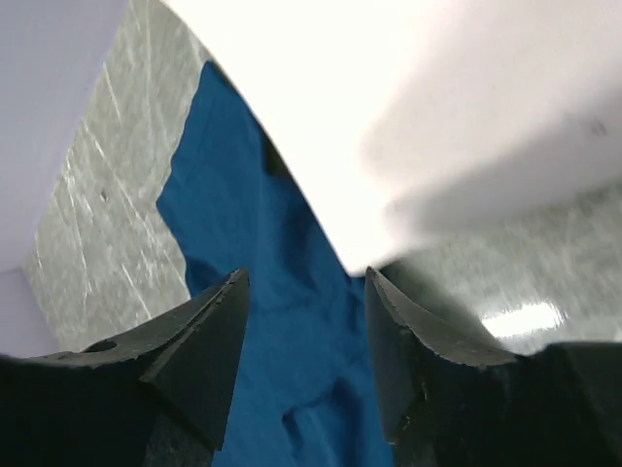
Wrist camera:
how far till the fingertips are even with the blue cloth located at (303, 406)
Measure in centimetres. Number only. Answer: 0.9
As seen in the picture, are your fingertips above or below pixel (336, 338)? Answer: above
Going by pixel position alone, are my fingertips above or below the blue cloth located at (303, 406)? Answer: above
